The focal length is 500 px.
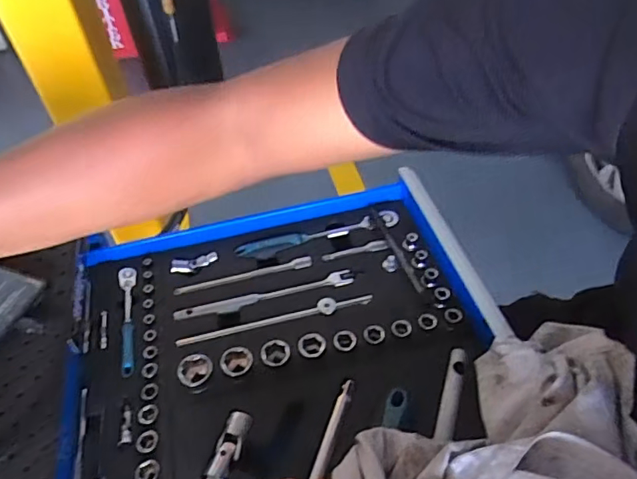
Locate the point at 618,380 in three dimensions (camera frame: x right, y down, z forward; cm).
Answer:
(23.1, 10.9, 39.0)

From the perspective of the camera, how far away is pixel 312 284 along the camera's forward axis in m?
0.528

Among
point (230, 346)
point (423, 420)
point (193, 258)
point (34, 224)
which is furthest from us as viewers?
point (193, 258)

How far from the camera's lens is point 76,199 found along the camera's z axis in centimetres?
32.5

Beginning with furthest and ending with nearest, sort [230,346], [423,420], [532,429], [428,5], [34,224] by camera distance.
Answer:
[230,346]
[423,420]
[532,429]
[34,224]
[428,5]

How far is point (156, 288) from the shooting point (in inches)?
20.65

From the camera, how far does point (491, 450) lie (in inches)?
13.79

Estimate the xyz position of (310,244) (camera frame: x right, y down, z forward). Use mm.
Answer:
(-9, 5, 566)

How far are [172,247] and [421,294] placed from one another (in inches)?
10.94

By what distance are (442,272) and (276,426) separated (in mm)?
221

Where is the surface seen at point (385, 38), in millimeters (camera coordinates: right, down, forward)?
(37, -112, 278)

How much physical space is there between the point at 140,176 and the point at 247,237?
0.246 metres

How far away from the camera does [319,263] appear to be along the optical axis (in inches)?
21.51

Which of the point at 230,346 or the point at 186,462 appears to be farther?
the point at 230,346

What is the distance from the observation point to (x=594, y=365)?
413mm

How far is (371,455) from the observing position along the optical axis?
0.353 m

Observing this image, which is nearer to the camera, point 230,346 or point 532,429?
point 532,429

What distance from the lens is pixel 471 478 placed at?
34.4 centimetres

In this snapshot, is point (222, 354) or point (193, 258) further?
point (193, 258)

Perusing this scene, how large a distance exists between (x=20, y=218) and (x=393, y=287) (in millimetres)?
343

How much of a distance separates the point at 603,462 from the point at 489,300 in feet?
0.506

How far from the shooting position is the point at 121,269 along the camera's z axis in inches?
20.93

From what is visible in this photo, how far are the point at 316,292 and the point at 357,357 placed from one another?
3.50 inches
